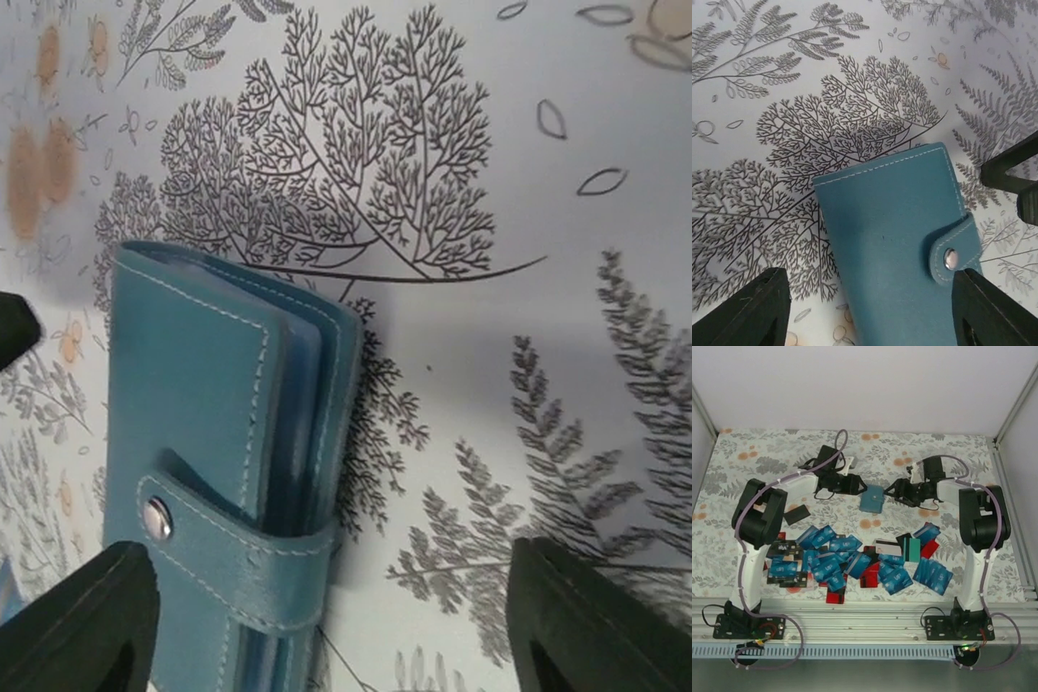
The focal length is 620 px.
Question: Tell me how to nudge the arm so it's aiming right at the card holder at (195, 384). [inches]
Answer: 1.2 in left, 0.5 in up

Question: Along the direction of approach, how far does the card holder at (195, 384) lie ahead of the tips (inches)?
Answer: 1.5 in

